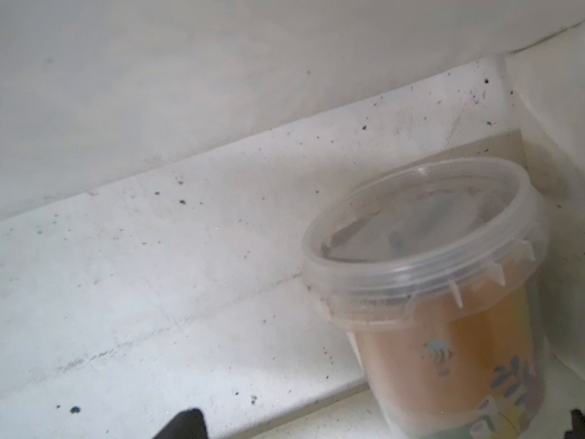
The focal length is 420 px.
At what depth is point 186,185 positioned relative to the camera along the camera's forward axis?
0.16 meters

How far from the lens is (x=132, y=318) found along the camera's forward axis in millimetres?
166

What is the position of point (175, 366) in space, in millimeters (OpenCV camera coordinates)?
(-39, 48, 165)

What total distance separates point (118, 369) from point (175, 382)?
19 millimetres

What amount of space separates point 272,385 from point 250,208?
0.06 m

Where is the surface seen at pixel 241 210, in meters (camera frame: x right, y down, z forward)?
(-0.017, -0.003, 0.162)

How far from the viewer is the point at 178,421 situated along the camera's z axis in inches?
3.91

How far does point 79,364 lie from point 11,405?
2.4 cm

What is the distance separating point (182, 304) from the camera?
0.539 feet

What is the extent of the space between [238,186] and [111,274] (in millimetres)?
52

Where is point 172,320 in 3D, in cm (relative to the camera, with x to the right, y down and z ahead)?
(-4.0, 3.3, 16.5)

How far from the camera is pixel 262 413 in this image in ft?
0.54

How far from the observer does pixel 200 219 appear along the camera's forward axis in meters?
0.16

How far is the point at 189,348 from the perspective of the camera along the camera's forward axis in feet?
0.54

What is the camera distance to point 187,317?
164 millimetres

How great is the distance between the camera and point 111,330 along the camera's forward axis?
0.546ft
